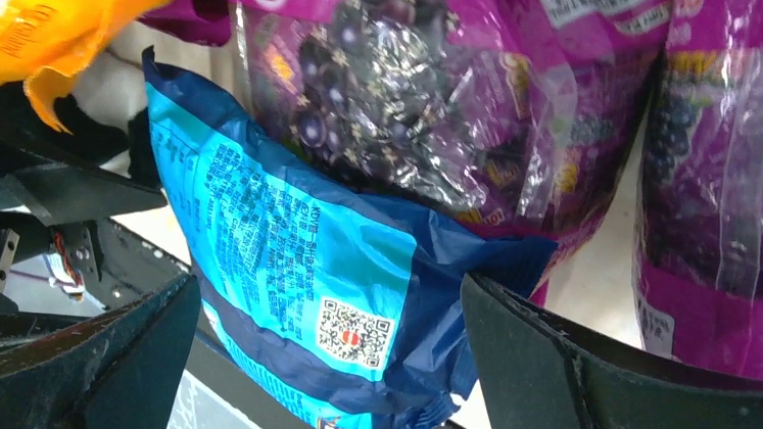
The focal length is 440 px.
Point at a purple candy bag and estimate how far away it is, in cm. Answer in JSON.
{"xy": [448, 83], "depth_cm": 11.5}
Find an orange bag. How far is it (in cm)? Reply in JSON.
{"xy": [28, 21], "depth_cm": 13.6}
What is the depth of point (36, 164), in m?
0.23
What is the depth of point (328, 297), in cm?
15.9
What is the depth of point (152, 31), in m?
0.28
